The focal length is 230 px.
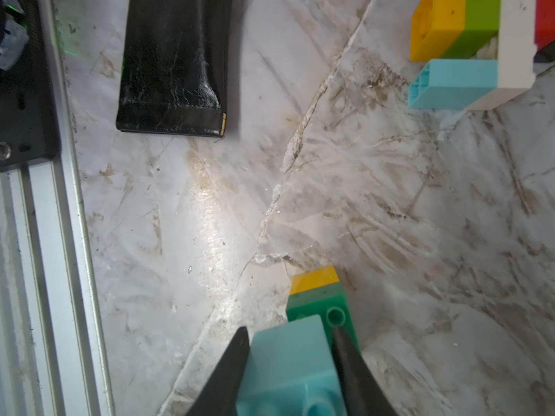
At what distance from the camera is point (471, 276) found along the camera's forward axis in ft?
0.518

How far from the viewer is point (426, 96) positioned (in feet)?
0.475

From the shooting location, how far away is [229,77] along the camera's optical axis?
0.181 meters

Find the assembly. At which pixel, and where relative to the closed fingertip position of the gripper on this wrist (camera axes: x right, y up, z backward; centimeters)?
(511, 39), offset (12.9, 14.1, -3.1)

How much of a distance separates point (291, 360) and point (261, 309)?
0.107 metres

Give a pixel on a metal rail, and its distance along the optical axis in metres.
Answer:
[54, 252], 0.201 metres

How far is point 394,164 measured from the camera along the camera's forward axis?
0.165 m

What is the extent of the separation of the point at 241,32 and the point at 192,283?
0.184 metres

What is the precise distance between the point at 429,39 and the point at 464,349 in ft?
0.649

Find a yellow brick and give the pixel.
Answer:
[315,279]

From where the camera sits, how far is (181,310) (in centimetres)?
18.7

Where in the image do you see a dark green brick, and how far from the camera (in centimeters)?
[327,298], 12.1 centimeters

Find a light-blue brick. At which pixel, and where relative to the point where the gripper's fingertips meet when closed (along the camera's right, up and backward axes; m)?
[287,356], offset (-0.003, 0.004, 0.018)

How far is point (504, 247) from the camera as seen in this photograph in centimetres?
15.5

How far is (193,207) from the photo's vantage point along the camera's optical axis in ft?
0.608

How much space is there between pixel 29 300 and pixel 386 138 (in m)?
0.308

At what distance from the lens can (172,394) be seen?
0.187 metres

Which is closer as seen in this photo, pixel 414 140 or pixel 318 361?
pixel 318 361

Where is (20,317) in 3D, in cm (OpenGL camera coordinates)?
(-20.8, -8.3, -20.4)

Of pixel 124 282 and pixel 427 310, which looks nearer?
pixel 427 310

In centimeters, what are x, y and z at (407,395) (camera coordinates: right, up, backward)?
(9.4, -12.7, -16.4)
